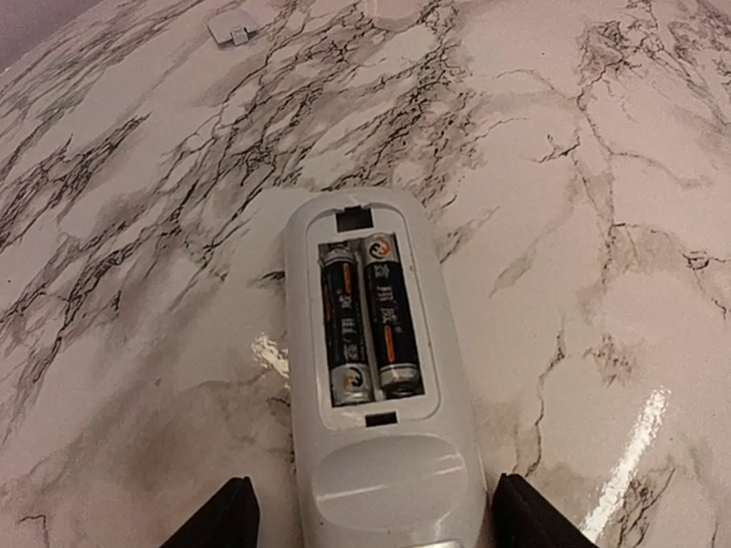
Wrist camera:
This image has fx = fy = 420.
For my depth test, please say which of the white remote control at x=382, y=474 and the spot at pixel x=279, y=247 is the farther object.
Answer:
the spot at pixel x=279, y=247
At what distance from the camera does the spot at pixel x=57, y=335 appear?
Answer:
approximately 13.0cm
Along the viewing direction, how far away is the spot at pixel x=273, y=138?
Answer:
approximately 16.9cm
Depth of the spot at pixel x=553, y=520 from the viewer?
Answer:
approximately 6.6cm
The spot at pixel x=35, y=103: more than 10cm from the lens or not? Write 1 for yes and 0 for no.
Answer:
1
